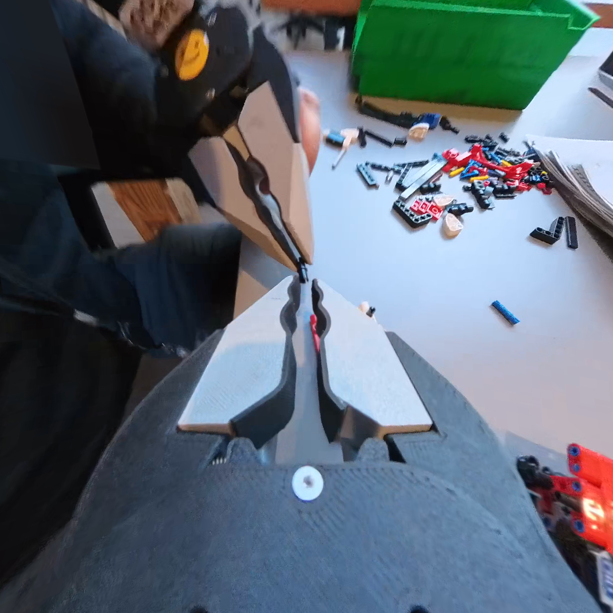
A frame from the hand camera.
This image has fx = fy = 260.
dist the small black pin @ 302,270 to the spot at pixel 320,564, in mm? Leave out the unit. 125
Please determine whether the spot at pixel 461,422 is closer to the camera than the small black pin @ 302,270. yes
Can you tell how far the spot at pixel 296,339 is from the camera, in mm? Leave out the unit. 205
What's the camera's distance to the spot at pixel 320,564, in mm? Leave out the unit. 40
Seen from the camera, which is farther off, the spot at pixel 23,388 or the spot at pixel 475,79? spot at pixel 475,79
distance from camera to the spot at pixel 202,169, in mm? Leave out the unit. 159
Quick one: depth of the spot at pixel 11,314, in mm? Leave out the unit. 165
